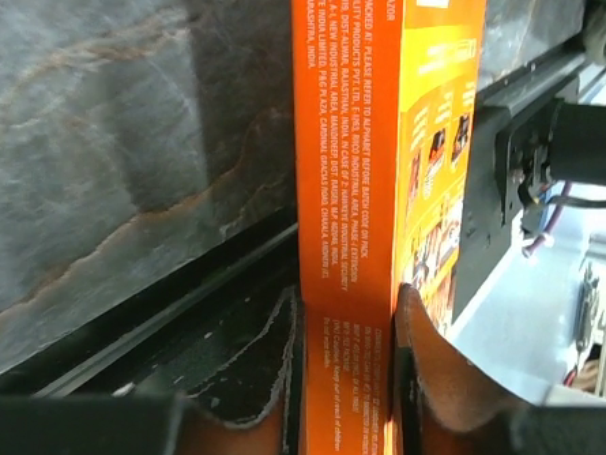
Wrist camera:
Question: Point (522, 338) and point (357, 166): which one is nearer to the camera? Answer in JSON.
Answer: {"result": "point (357, 166)"}

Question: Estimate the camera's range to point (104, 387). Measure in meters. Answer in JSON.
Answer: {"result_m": 0.143}

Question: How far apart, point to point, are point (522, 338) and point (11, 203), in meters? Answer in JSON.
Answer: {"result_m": 0.488}

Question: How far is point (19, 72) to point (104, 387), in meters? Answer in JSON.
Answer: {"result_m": 0.078}

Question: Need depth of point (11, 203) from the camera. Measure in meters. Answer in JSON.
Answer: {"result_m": 0.116}

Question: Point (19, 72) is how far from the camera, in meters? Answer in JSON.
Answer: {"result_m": 0.112}

